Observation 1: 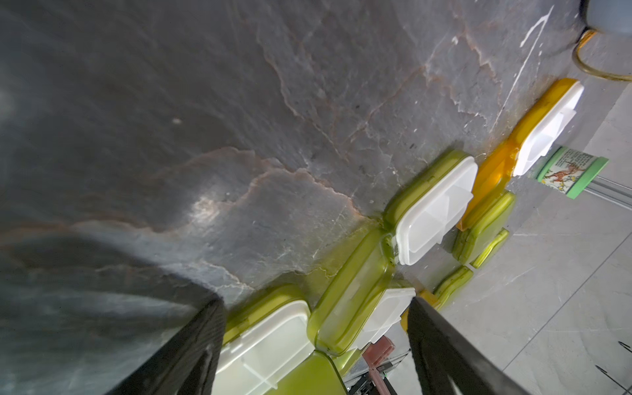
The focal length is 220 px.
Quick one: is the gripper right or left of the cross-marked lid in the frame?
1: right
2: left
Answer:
2: left
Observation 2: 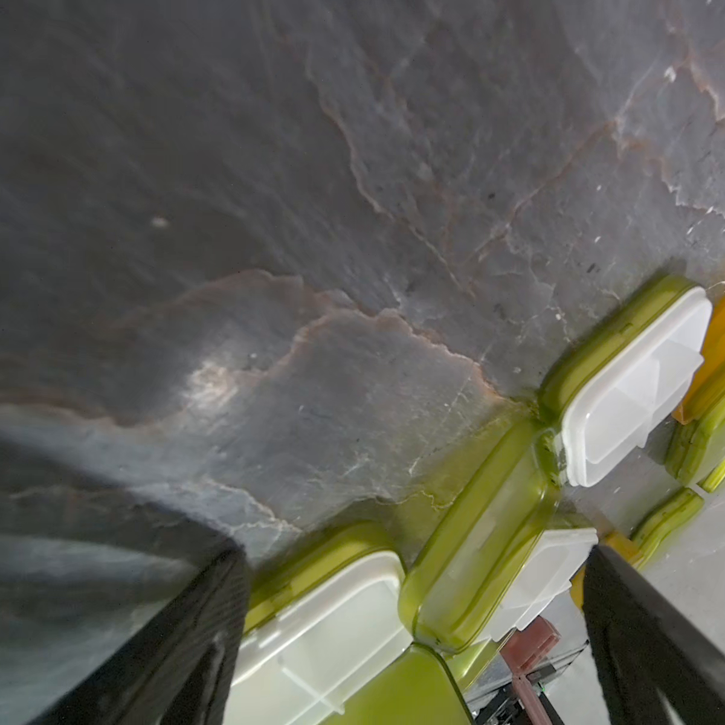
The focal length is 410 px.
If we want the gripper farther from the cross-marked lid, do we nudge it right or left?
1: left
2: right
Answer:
1: left
